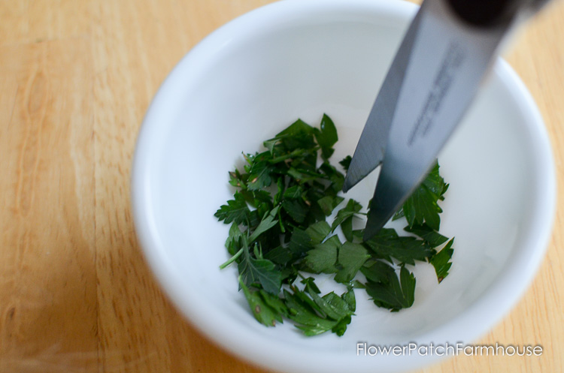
Along the camera's viewing axis, the stainless steel blade at pixel (380,114) is 9 inches out.
